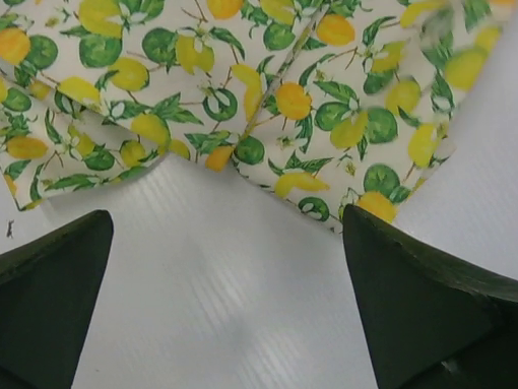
How far ahead, along the approach direction, is the cloth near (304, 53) from the gripper fingers? A rough figure will do. Answer: 13 cm
gripper to the cloth: go left or go right? Answer: right
